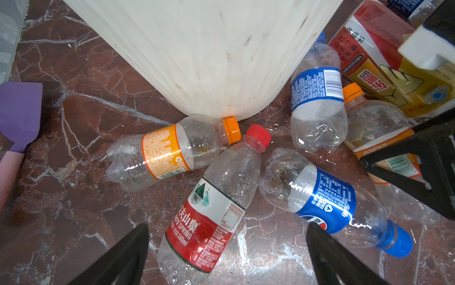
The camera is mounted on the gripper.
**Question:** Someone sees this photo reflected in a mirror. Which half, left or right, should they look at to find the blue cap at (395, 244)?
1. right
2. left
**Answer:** 2

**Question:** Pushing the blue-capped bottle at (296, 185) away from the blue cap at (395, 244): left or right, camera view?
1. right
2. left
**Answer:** 2

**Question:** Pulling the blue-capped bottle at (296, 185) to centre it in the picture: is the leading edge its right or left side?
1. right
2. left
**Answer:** 2

